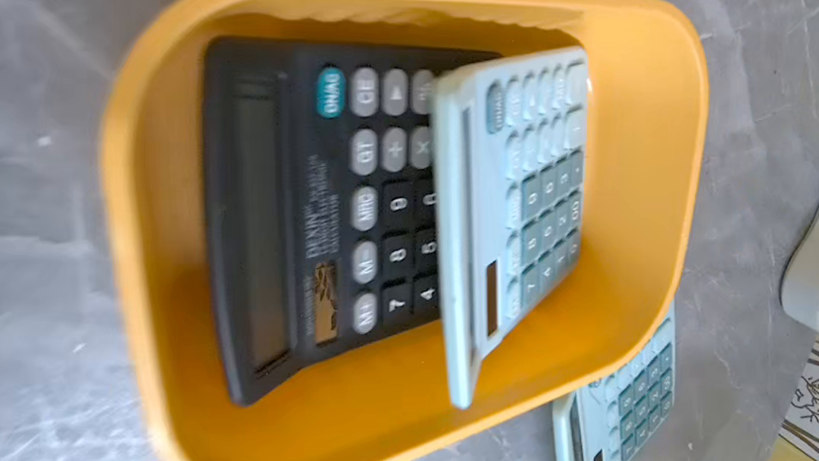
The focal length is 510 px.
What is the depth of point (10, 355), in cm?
18.2
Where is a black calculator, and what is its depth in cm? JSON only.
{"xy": [317, 114], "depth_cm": 18.4}
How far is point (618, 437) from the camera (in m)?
0.358
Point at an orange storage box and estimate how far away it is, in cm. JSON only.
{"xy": [363, 411], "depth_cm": 20.9}
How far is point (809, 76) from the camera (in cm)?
40.9
